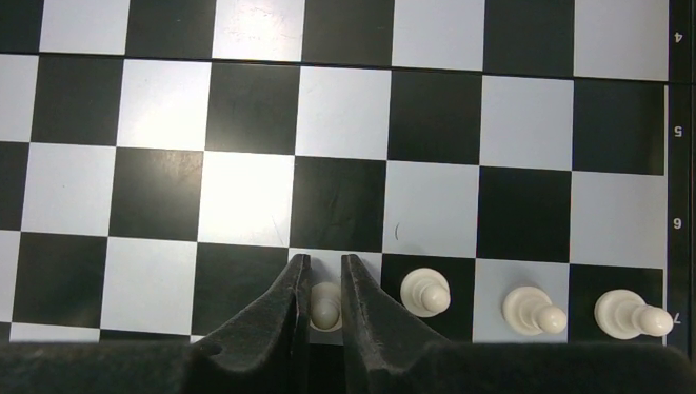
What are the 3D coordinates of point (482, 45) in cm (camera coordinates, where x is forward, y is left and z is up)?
(16.2, -4.7, 5.2)

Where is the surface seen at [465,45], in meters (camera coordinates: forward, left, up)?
(0.162, -0.041, 0.052)

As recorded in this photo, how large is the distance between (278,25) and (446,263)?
10.1cm

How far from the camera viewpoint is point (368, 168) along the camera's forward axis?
6.18 inches

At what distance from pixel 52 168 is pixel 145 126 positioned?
1.42 inches

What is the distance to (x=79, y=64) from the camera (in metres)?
0.16

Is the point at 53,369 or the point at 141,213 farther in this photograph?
the point at 141,213

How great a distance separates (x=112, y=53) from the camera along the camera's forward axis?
0.16 metres

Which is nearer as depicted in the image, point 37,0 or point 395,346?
point 395,346

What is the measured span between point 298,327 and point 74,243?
10.3cm

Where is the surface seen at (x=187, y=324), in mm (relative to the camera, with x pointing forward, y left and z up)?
(150, 54, -43)

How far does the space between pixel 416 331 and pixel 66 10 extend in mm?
166

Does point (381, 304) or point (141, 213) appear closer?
point (381, 304)

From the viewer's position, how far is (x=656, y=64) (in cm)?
16.3

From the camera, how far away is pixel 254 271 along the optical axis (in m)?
0.15

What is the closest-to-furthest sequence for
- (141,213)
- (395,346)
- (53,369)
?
(53,369), (395,346), (141,213)

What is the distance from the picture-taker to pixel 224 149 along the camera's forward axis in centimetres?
15.7

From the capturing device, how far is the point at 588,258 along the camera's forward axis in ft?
0.51

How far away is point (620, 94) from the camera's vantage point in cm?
16.1

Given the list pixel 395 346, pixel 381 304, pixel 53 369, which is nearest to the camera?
pixel 53 369

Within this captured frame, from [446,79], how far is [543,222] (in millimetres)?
59

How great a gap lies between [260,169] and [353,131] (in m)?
0.03

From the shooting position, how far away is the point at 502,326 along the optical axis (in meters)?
0.15
